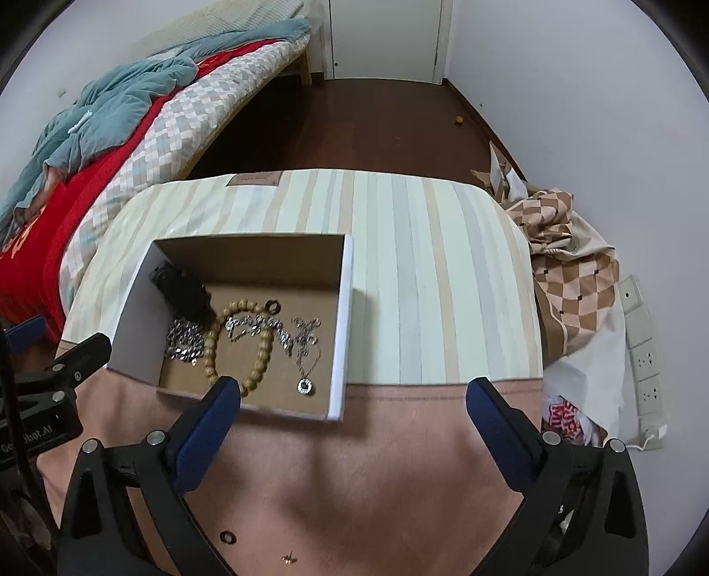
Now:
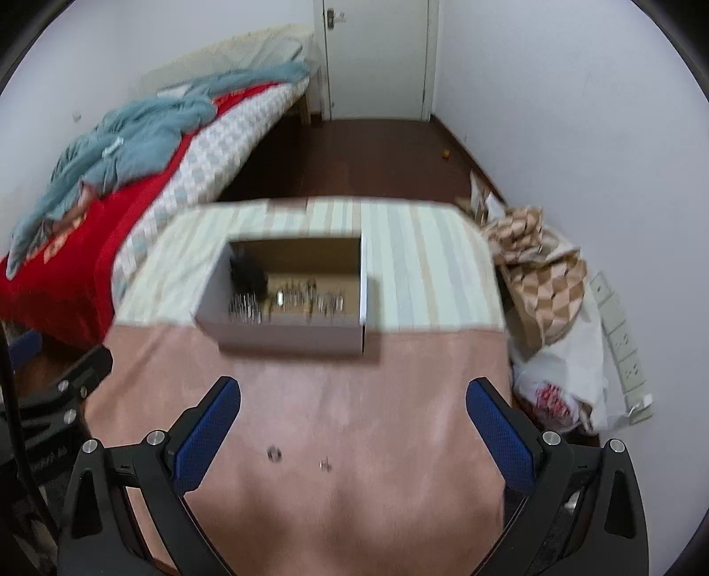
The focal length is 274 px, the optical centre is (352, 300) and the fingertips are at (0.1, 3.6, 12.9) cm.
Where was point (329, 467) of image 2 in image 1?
[294, 561]
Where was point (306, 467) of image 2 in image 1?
[267, 557]
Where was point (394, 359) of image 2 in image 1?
[388, 430]
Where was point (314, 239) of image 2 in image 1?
[279, 238]
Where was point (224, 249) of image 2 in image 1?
[150, 255]
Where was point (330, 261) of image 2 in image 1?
[301, 269]
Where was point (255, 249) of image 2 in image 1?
[198, 250]
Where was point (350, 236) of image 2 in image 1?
[331, 231]
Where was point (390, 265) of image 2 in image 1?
[392, 277]
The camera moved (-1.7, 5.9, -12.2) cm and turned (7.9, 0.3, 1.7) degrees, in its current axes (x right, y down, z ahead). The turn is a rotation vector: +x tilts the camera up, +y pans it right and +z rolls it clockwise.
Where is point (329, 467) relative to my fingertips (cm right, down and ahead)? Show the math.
Same point in image 1: (294, 561)
Lens distortion: too large to triangulate
Estimated depth ≈ 22.9 cm
Right of the camera ≈ -2.3 cm
Down from the camera ≈ 16.1 cm
Offset = (right, down, depth) − fingertips = (-2.3, 16.1, 22.9) − (0.1, 3.6, 12.9) = (-2.4, 12.5, 10.0) cm
Is that point where the fingertips would close? no
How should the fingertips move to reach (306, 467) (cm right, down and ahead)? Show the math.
Same point in image 1: (267, 557)
Lens distortion: too large to triangulate
Estimated depth ≈ 22.9 cm
Right of the camera ≈ -4.5 cm
Down from the camera ≈ 16.3 cm
Offset = (right, down, depth) − fingertips = (-4.5, 16.3, 22.9) − (0.1, 3.6, 12.9) = (-4.6, 12.7, 10.0) cm
Is that point where the fingertips would close? no
